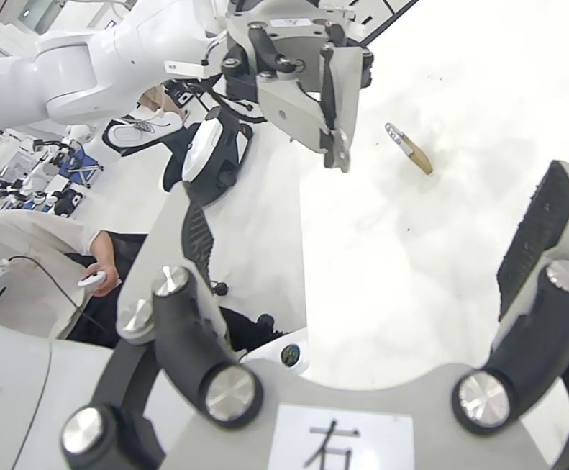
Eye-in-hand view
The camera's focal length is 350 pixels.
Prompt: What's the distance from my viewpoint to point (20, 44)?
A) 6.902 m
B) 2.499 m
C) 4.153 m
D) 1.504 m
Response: C

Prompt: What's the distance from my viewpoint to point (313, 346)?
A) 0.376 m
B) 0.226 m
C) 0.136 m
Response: A

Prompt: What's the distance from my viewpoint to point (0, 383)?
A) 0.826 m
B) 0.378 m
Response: B

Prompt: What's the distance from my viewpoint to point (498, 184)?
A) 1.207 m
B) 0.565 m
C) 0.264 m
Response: C

